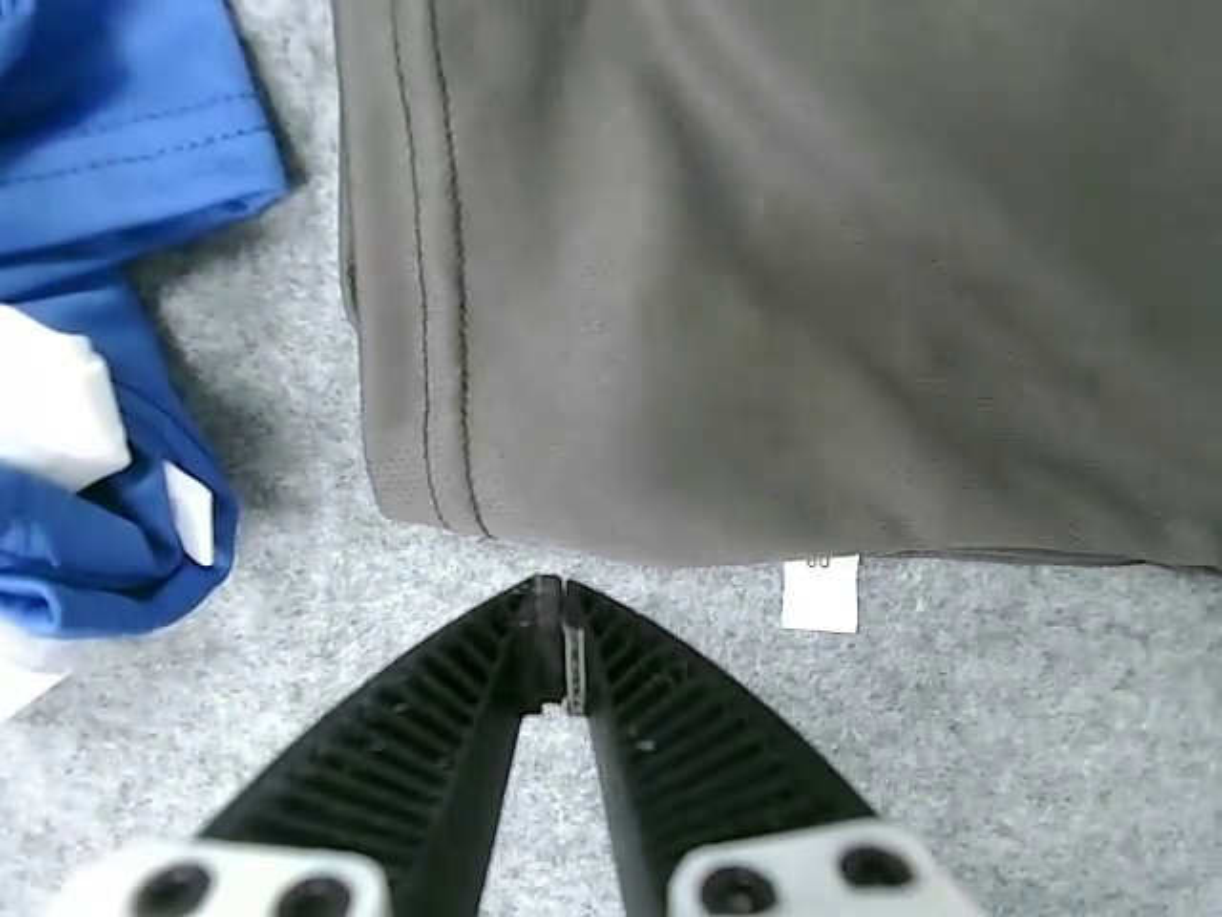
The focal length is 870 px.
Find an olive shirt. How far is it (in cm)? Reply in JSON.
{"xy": [802, 266], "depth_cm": 16.1}
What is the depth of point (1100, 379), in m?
0.166
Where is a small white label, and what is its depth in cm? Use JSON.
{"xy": [821, 593], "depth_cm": 18.2}
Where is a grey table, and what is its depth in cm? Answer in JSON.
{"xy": [1072, 767], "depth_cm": 19.5}
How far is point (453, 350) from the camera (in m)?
0.160
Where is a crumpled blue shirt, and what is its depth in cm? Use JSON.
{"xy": [115, 134], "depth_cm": 14.4}
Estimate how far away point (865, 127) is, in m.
0.153
